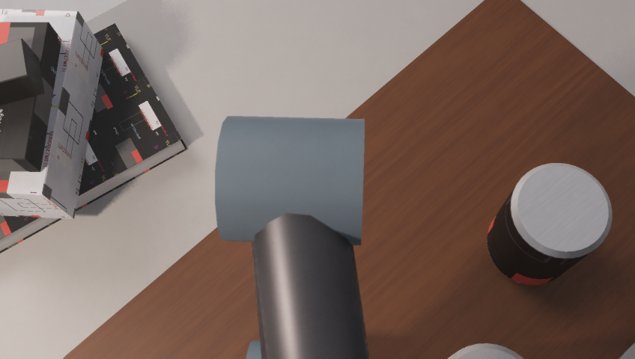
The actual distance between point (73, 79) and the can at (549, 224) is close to 40.7 cm.
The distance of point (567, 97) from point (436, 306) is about 23.6 cm.
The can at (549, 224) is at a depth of 53.6 cm.
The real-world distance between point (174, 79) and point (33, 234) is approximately 19.6 cm.
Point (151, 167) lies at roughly 68.4 cm from the camera.
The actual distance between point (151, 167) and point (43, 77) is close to 13.8 cm.
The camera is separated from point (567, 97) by 68.8 cm.
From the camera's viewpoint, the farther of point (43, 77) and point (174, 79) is point (174, 79).
